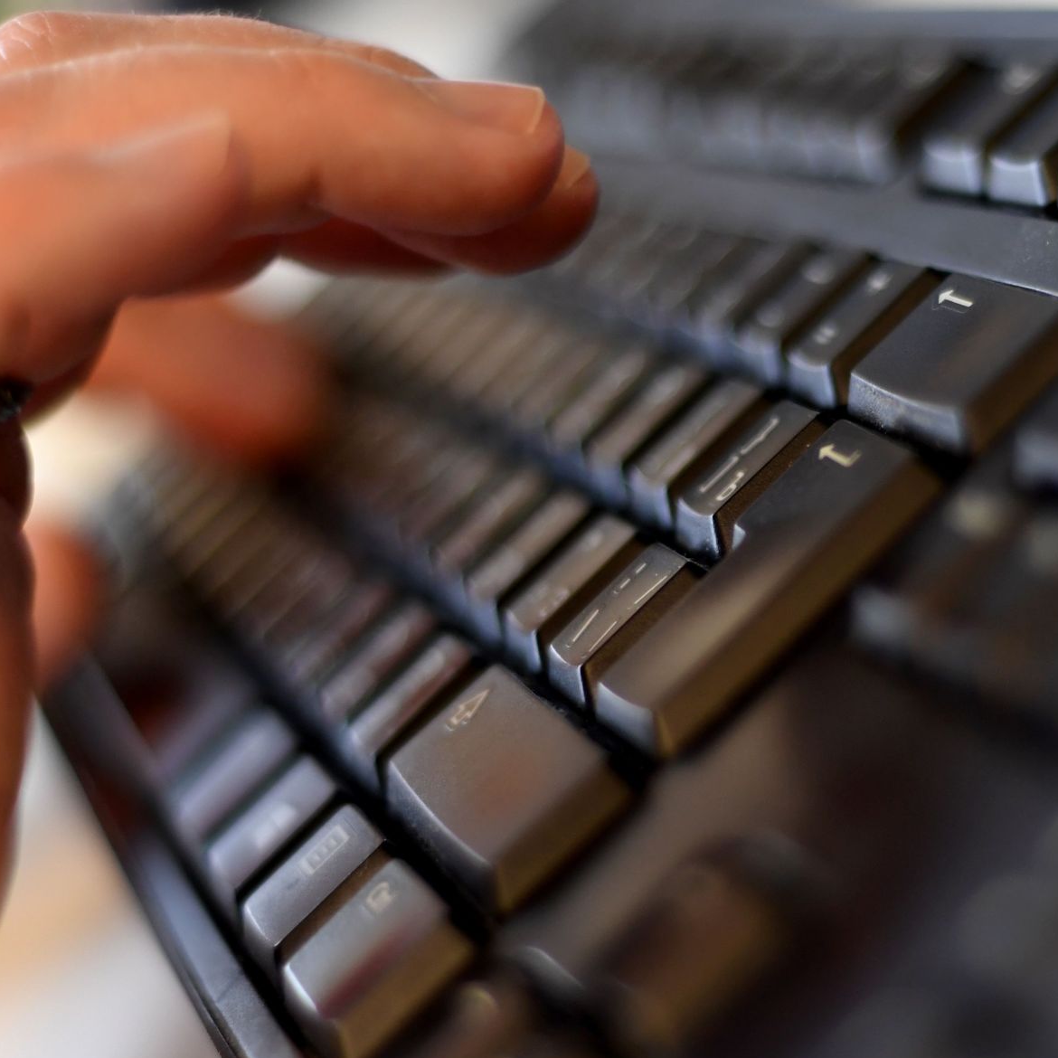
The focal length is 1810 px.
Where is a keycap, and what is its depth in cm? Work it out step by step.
Position in the image: (765, 584)
Endpoints: (621, 732), (899, 450)
Size in the image = √((899 - 621)² + (732 - 450)²) = 396 px
Actual size ≈ 3.2 cm
Depth = focal length · actual size / size in the image = 1810 · 3.2 / 396 = 14.6 cm
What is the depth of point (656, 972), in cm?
13.1
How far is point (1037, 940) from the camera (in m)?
0.11
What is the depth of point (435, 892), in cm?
15.1
